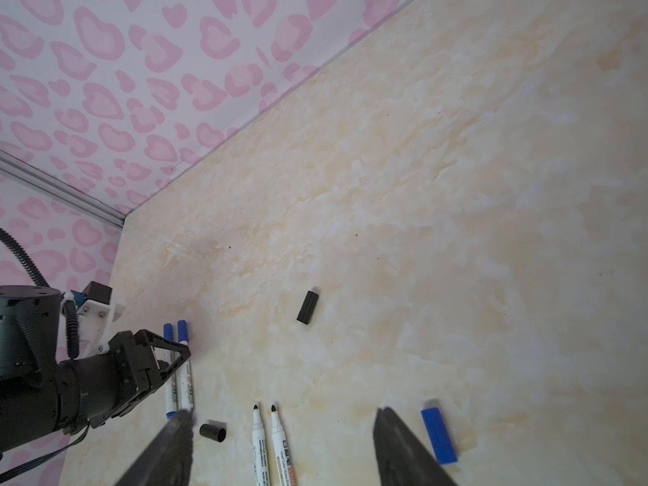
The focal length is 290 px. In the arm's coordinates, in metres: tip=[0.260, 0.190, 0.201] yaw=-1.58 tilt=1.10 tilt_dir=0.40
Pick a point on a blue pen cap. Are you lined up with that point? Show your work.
Blue pen cap: at (432, 415)
Spot straight below the gripper: (426, 425)
Offset right in the image ≈ 0.006 m
Offset up in the image ≈ 0.006 m
Image right, in the arm's axes = (cos(yaw), sin(yaw)) = (cos(-1.58), sin(-1.58)) = (-0.009, -1.000)
Image up, in the arm's axes = (-sin(yaw), cos(yaw)) = (1.000, -0.009)
Move = offset right * image right + offset up * image up = 0.006 * (-0.009, -1.000) + 0.006 * (1.000, -0.009) = (0.006, -0.006) m
Target = tip + move = (0.260, 0.190) + (0.006, -0.006) = (0.266, 0.184) m
Length of the move = sqrt(0.006^2 + (-0.006)^2) = 0.008 m
Lined up (within 0.02 m)? 0.008 < 0.02, so yes
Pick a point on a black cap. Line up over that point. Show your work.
Black cap: at (213, 432)
Spot straight below the gripper: (426, 425)
Offset right in the image ≈ -0.236 m
Offset up in the image ≈ -0.004 m
Image right, in the arm's axes = (cos(yaw), sin(yaw)) = (cos(-1.58), sin(-1.58)) = (-0.009, -1.000)
Image up, in the arm's axes = (-sin(yaw), cos(yaw)) = (1.000, -0.009)
Move = offset right * image right + offset up * image up = -0.236 * (-0.009, -1.000) + (-0.004) * (1.000, -0.009) = (-0.002, 0.236) m
Target = tip + move = (0.260, 0.190) + (-0.002, 0.236) = (0.258, 0.426) m
Length of the move = sqrt((-0.002)^2 + 0.236^2) = 0.236 m
Lined up to begin with (within 0.02 m)? 0.236 >= 0.02, so no
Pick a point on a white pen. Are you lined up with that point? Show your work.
White pen: at (280, 439)
Spot straight below the gripper: (426, 425)
Offset right in the image ≈ -0.140 m
Offset up in the image ≈ -0.009 m
Image right, in the arm's axes = (cos(yaw), sin(yaw)) = (cos(-1.58), sin(-1.58)) = (-0.009, -1.000)
Image up, in the arm's axes = (-sin(yaw), cos(yaw)) = (1.000, -0.009)
Move = offset right * image right + offset up * image up = -0.140 * (-0.009, -1.000) + (-0.009) * (1.000, -0.009) = (-0.008, 0.140) m
Target = tip + move = (0.260, 0.190) + (-0.008, 0.140) = (0.252, 0.330) m
Length of the move = sqrt((-0.008)^2 + 0.140^2) = 0.140 m
Lined up (within 0.02 m)? 0.140 >= 0.02, so no
